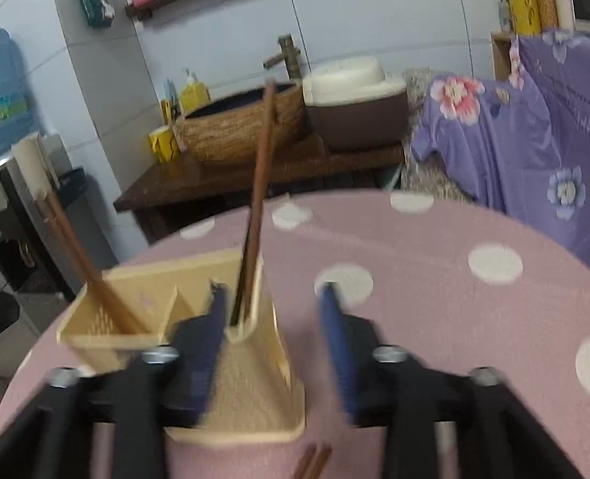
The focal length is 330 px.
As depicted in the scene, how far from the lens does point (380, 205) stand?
1.666 ft

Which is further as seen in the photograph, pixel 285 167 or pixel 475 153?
pixel 285 167

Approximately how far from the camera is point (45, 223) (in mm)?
740

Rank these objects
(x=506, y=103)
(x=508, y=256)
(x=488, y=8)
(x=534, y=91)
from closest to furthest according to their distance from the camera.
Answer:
(x=508, y=256) → (x=506, y=103) → (x=534, y=91) → (x=488, y=8)

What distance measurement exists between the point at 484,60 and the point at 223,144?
0.976 meters

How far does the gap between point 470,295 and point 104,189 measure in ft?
3.276

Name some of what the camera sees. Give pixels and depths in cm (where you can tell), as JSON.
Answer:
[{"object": "round table", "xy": [462, 307], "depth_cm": 31.0}, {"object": "brown chopstick", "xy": [256, 205]}, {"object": "woven basin", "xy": [242, 125], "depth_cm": 73.4}, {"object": "cream plastic utensil holder", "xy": [242, 377], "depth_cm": 18.1}]

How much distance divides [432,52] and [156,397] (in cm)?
122.2

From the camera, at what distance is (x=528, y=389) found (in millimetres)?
212

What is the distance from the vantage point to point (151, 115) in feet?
3.501

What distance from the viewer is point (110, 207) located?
93.8cm

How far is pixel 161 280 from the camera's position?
226 mm

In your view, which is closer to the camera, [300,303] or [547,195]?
[300,303]

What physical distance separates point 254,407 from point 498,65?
1.270 meters

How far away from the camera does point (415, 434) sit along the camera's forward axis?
0.058m

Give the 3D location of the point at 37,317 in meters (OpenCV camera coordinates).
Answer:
(-0.898, 0.305, 0.887)

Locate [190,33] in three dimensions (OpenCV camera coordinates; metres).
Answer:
(-0.366, -0.727, 0.965)

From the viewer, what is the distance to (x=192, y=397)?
2.82 inches
